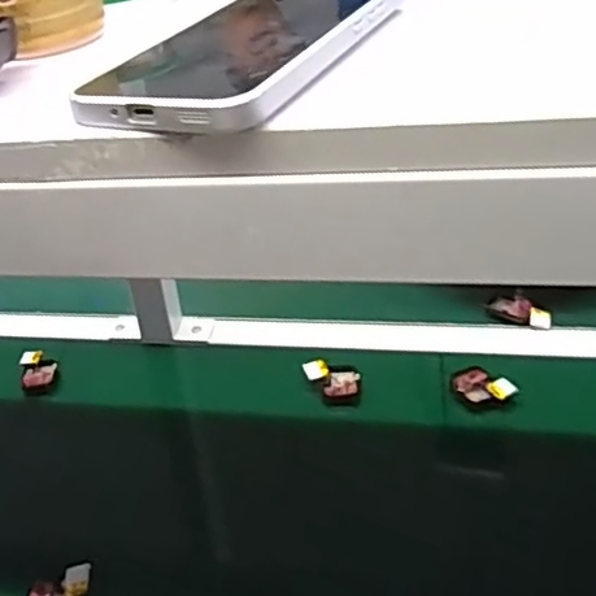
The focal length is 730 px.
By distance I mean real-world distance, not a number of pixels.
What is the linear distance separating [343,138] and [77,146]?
0.093 meters

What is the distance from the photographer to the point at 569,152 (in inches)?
8.85

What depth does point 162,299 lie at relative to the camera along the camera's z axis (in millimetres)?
800

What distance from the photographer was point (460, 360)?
0.761 m

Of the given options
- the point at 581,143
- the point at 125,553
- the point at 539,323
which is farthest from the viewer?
the point at 125,553

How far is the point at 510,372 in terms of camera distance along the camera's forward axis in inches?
28.73

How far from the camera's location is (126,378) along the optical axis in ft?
2.660

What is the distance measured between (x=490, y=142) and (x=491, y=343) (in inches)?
22.35

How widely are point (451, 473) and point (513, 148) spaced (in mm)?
961

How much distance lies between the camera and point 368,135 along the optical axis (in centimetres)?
22.8

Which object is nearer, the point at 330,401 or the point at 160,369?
the point at 330,401

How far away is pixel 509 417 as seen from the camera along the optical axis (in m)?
0.703

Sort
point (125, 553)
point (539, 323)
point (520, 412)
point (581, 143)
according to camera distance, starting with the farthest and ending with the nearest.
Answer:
point (125, 553) → point (539, 323) → point (520, 412) → point (581, 143)

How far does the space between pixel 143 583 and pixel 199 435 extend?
229 millimetres

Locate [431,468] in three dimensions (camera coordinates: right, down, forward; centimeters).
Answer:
(18.5, 23.6, 113.4)

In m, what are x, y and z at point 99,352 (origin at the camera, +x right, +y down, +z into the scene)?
(-0.222, 0.060, 0.808)

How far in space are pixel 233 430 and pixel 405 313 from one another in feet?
0.924

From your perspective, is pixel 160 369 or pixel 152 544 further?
pixel 152 544

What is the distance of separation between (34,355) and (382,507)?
573mm

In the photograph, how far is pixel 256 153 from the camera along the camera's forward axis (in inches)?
9.27

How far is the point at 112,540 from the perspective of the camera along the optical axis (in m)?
0.967

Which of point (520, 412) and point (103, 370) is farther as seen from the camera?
point (103, 370)

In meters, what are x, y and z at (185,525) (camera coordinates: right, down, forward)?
(-0.154, 0.296, 1.014)
